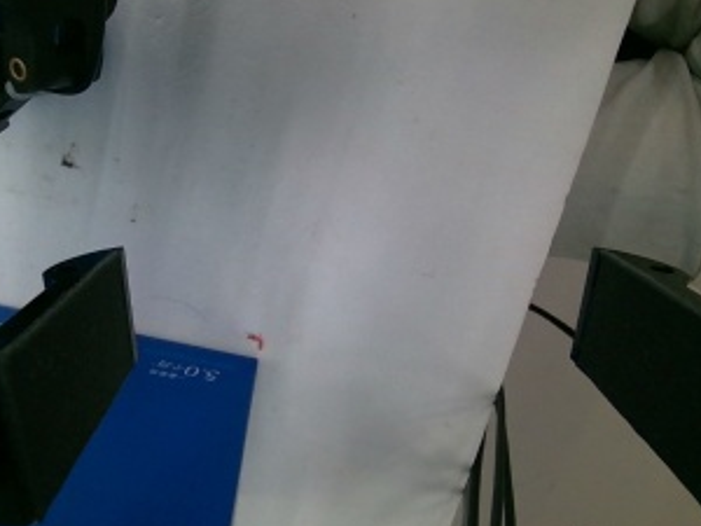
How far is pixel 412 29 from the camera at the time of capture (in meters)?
0.25

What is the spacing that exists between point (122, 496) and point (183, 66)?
0.19 metres

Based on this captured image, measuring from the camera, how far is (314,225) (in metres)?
0.27

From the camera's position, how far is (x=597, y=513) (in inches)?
45.37

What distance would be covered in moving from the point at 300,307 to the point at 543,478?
1.02 m

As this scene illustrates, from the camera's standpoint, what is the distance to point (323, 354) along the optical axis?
0.949ft

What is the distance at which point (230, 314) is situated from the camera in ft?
0.91

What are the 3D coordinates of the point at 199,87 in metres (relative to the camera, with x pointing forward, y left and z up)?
(0.243, 0.074, 0.086)

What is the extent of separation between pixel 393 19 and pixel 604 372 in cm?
20.2

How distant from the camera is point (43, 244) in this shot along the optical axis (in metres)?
0.26

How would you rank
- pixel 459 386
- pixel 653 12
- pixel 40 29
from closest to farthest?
pixel 40 29 < pixel 459 386 < pixel 653 12

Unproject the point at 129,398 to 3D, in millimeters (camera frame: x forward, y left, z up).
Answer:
(215, 97, -59)

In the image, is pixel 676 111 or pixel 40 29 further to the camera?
pixel 676 111

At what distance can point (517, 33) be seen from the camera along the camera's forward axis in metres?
0.25

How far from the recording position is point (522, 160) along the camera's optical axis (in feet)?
0.88

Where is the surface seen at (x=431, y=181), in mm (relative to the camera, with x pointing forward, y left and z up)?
(268, -41, 43)

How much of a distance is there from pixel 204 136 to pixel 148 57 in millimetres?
45

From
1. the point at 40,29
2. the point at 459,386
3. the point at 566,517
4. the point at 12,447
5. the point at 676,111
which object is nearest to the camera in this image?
the point at 12,447

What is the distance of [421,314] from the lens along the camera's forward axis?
0.29 meters

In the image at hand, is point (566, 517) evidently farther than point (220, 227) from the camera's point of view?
Yes

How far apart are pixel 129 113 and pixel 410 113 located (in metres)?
0.14

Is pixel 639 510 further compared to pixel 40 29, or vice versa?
pixel 639 510

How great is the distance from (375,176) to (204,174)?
88 mm
